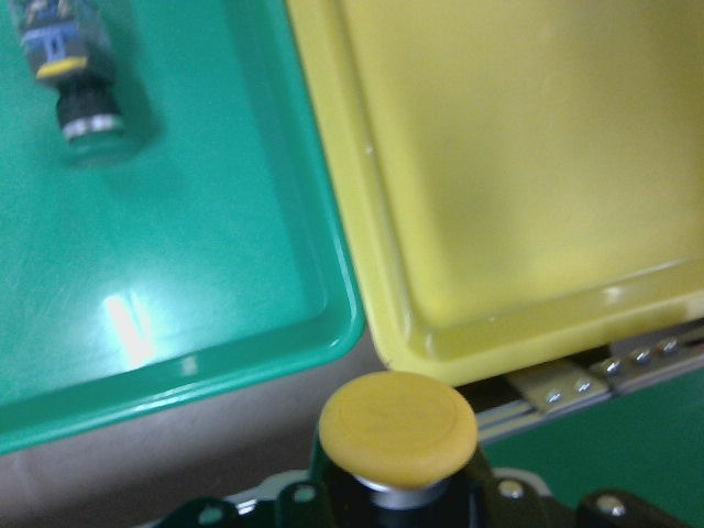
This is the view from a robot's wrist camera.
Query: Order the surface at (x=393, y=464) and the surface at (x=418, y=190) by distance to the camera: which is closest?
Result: The surface at (x=393, y=464).
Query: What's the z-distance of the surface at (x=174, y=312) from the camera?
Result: 11.4 inches.
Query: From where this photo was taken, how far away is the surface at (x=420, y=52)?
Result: 10.9 inches.
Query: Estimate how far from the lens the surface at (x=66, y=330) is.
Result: 11.4 inches.
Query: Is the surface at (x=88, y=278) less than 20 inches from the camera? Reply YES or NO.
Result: YES.
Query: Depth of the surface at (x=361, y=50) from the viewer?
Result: 10.8 inches.
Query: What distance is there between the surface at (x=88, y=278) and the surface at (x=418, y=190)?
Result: 7.5 inches.
